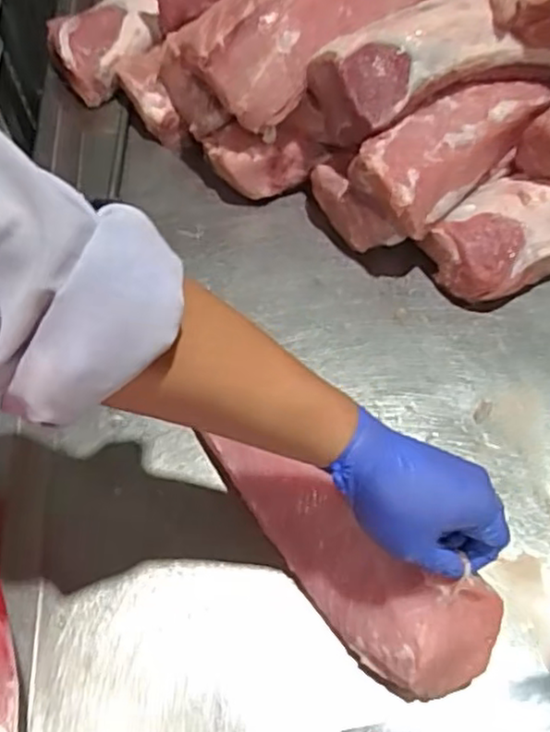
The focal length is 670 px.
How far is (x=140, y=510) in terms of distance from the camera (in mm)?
569

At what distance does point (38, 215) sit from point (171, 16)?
62.6cm

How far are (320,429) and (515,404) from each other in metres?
0.295

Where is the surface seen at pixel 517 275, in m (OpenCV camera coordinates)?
(0.240, -0.089, 0.662)

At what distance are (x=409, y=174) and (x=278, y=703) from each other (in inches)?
18.86

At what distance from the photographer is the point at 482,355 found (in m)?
0.656

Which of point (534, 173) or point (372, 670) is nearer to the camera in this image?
point (372, 670)

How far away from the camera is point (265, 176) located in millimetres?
774

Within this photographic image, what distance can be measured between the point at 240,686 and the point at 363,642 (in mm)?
99

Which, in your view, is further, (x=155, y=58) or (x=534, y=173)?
(x=155, y=58)

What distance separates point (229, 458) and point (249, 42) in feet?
1.427

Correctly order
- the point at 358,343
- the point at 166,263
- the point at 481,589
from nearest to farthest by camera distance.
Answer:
the point at 166,263 → the point at 481,589 → the point at 358,343

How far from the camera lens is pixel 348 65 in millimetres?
667

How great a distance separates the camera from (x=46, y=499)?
1.870 ft

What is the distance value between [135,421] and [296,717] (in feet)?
0.952

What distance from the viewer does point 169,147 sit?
2.834 ft

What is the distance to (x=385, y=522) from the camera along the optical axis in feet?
1.370

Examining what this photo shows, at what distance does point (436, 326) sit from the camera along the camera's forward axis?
2.225 feet

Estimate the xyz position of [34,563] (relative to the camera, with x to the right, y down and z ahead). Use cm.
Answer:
(-19.3, 16.0, 53.9)

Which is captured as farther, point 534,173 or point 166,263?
point 534,173

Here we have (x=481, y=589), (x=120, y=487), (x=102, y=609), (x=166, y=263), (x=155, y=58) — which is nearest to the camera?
(x=166, y=263)

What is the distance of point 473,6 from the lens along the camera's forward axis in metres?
0.694

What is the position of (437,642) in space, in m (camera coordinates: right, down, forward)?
(0.111, 0.189, 0.445)
